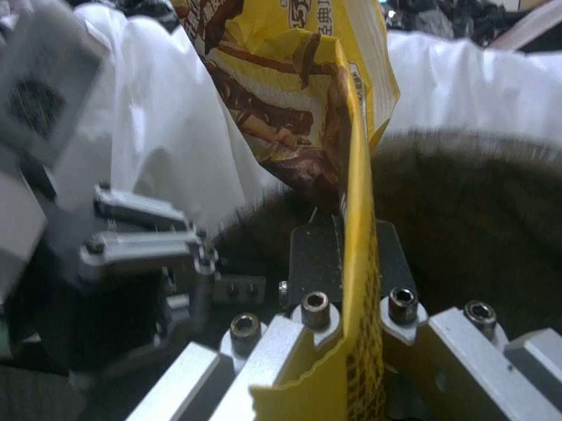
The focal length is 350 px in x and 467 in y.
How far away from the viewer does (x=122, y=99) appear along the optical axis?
0.339 metres

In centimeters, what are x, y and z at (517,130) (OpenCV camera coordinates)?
(21.8, -5.5, 30.6)

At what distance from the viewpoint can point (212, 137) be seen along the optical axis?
33.1cm

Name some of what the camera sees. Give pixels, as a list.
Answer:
- yellow wrapper [298, 74]

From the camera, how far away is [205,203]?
32.9 cm

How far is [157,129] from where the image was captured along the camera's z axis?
32.6cm

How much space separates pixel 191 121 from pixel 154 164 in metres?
0.044

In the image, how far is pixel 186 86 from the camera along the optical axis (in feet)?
1.103

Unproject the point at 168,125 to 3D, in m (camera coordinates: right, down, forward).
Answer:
(-0.103, -0.059, 0.327)

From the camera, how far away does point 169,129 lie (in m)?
0.326

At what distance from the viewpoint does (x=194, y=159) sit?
32.7 cm

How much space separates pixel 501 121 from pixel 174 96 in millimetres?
306

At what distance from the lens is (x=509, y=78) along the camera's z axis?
320 mm
